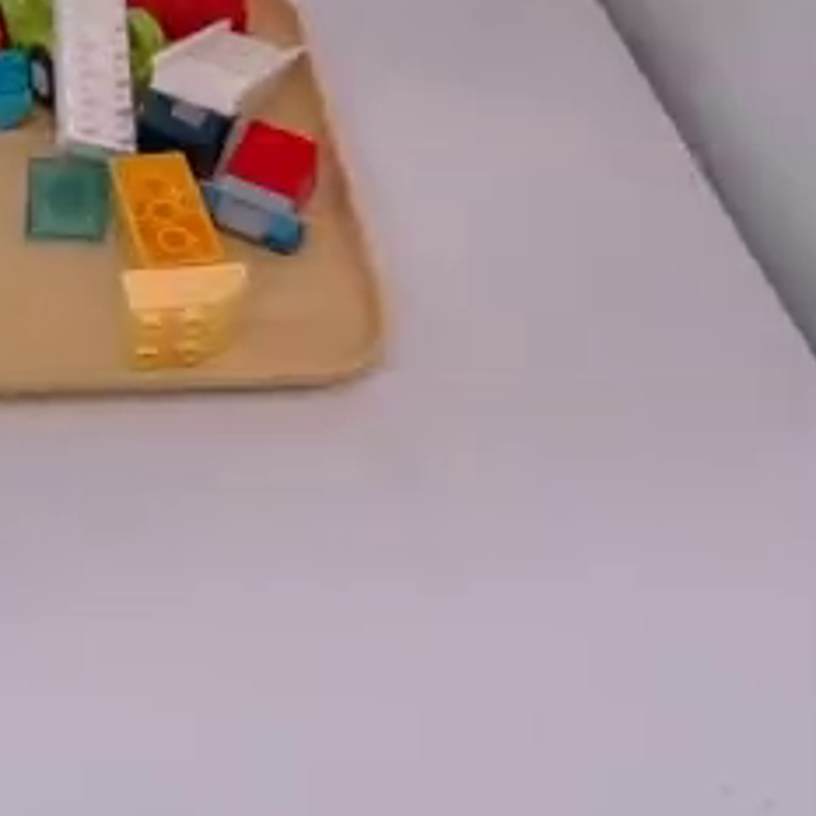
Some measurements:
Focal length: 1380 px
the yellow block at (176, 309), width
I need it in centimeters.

around 4.1 centimeters

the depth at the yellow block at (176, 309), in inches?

around 19.9 inches

